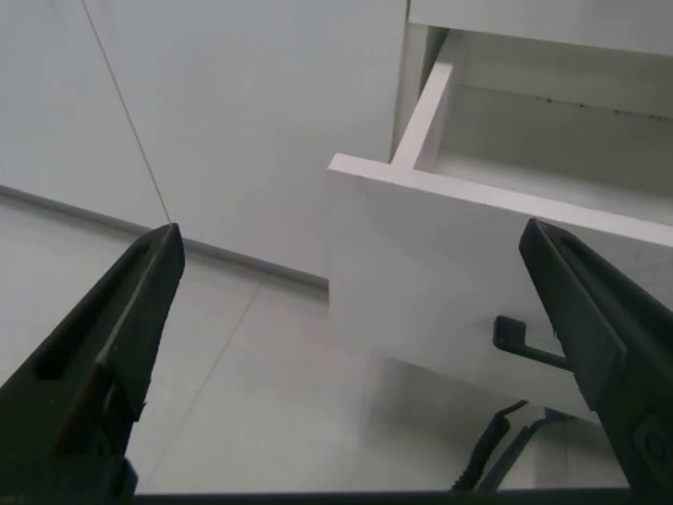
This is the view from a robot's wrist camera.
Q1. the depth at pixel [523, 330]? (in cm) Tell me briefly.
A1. Close to 33.2 cm.

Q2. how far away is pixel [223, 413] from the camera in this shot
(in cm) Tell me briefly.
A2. 71.9 cm from the camera.

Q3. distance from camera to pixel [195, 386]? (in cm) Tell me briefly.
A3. Looks like 74.7 cm.

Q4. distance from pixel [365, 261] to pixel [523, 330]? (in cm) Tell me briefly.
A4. Straight line: 12.1 cm.

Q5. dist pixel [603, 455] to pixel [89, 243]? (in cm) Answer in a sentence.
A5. I'd say 96.5 cm.

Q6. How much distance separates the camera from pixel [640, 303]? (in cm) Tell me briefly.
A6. Looks like 9.6 cm.

